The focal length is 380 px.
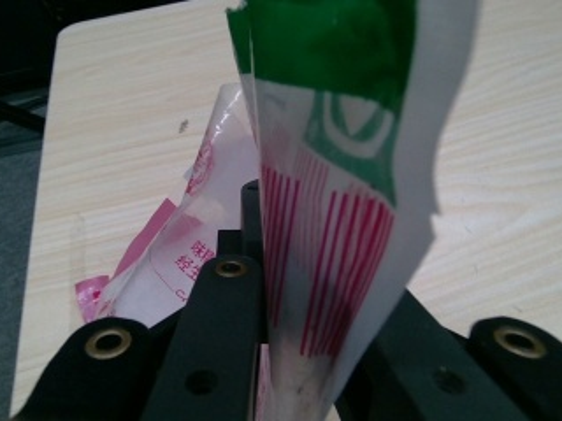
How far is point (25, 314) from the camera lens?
0.651ft

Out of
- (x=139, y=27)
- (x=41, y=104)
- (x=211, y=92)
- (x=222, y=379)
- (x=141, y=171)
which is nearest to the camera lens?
(x=222, y=379)

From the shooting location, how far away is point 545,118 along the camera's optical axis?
289mm

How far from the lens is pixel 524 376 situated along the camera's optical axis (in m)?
0.055

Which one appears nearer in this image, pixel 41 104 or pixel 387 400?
pixel 387 400

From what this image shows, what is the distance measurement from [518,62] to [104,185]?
1.133 feet

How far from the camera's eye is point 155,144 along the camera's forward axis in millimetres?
277

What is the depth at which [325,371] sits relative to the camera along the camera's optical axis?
0.068 metres

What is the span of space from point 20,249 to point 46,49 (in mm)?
722

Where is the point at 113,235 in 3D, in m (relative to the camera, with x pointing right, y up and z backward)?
(-0.104, -0.016, -0.228)

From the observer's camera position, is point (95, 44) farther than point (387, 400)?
Yes

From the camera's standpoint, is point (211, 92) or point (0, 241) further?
point (0, 241)

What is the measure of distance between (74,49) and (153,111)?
147mm

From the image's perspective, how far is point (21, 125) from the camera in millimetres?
1034

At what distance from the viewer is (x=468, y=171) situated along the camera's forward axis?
25.9 centimetres

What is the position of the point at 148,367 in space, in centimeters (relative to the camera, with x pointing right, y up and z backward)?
(-2.1, -2.5, -5.8)

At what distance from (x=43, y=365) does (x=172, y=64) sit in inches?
10.59

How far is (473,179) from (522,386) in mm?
224

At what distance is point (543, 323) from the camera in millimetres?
198

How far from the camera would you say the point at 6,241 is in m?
0.896

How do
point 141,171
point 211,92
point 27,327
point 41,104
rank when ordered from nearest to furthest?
point 27,327
point 141,171
point 211,92
point 41,104

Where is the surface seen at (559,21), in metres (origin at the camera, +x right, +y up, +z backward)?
(0.253, 0.173, -0.370)

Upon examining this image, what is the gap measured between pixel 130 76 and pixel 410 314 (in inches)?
13.32
